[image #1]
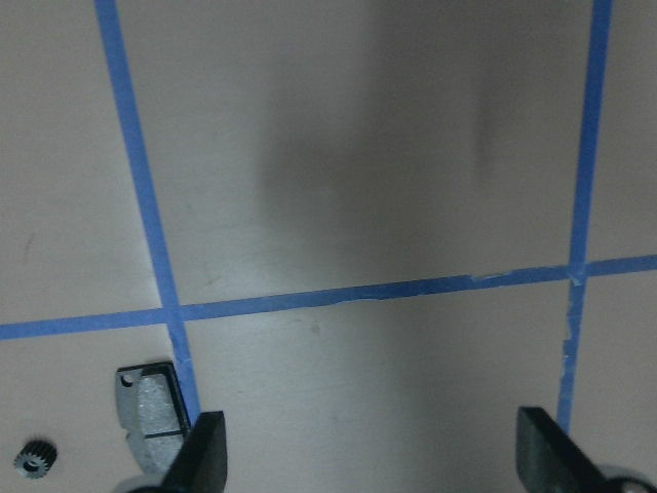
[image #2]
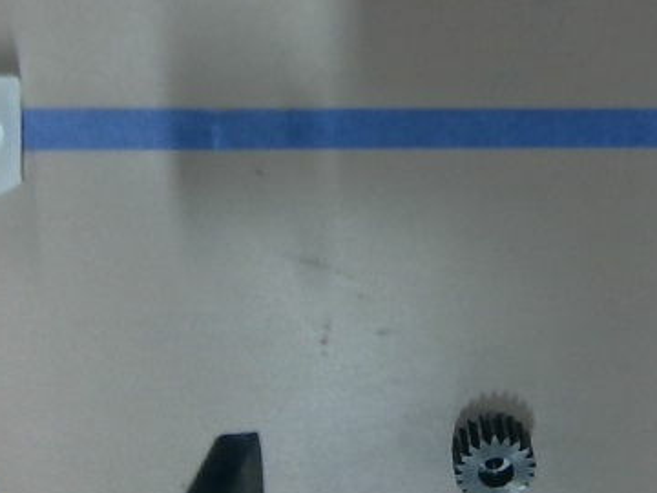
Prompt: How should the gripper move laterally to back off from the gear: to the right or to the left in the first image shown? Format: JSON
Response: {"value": "right"}

